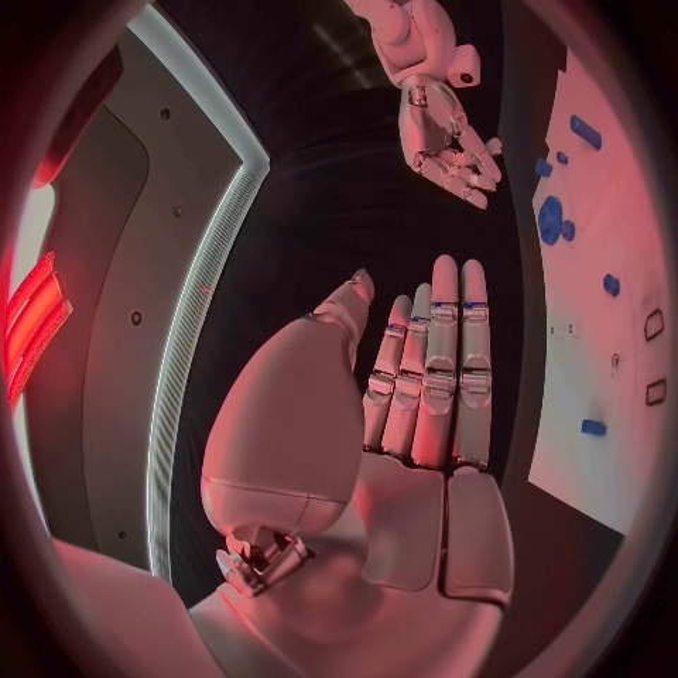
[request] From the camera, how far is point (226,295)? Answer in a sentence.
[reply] The camera is 105.2 centimetres from point (226,295).
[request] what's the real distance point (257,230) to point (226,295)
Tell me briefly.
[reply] Approximately 40.1 centimetres.
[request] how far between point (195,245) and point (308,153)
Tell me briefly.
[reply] Approximately 101.2 centimetres.
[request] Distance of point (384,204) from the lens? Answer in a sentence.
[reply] The depth is 75.6 centimetres.
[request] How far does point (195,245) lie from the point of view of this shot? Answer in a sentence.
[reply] Its depth is about 103.8 centimetres.
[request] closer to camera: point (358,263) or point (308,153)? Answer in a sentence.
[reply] Point (358,263) is closer.
